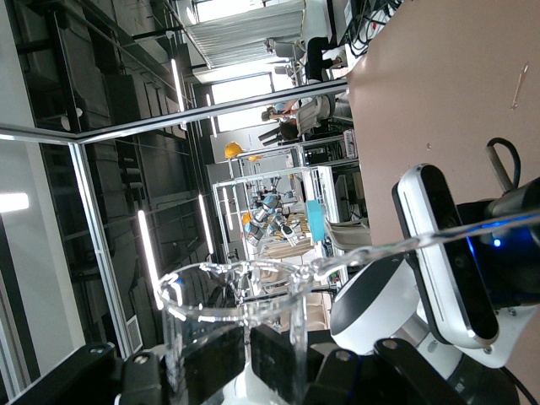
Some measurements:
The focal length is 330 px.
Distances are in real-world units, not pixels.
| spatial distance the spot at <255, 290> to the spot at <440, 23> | 647 millimeters |
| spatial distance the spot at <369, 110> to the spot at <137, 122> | 904 millimeters |
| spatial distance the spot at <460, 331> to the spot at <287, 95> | 1220 millimeters |
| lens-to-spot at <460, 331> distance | 175 millimeters |
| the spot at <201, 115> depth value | 1299 millimeters |
